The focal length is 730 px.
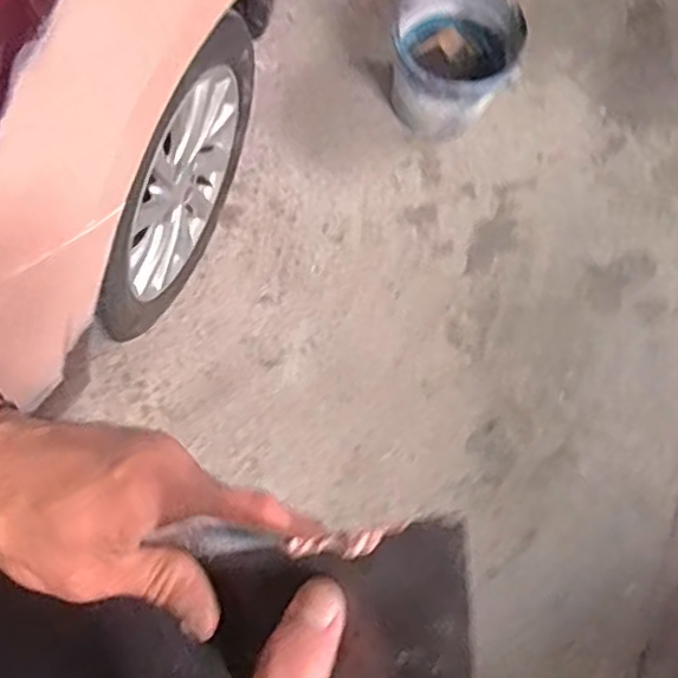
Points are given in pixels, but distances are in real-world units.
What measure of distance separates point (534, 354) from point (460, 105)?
532mm

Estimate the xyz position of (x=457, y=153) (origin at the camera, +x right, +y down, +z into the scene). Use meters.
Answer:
(0.262, -0.418, 1.658)

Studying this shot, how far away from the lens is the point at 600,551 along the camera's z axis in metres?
1.459

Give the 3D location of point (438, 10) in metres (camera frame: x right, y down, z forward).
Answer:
(0.203, -0.685, 1.532)

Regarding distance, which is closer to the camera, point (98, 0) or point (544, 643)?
point (98, 0)

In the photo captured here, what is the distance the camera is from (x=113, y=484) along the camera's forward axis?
298 mm

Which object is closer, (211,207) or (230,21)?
(230,21)

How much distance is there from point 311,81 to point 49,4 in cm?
106.9

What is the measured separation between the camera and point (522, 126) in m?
1.696

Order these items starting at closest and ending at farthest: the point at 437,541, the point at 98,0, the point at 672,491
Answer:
1. the point at 437,541
2. the point at 98,0
3. the point at 672,491

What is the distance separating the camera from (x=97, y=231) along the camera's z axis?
34.45 inches

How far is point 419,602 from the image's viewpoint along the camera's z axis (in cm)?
27.8

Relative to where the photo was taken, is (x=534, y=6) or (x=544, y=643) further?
(x=534, y=6)

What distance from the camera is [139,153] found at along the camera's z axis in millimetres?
877

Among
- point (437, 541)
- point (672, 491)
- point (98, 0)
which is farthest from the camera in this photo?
point (672, 491)

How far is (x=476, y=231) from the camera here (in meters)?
1.592

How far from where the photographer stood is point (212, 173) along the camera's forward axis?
1.424 m

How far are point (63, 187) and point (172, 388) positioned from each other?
2.336 feet

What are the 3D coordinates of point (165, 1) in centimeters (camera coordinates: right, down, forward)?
(-19.7, -38.0, 80.9)

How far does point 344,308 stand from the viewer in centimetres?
152.6

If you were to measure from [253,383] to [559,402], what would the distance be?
0.629m

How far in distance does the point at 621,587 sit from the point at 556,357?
46.0cm

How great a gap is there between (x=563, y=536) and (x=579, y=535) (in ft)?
0.112
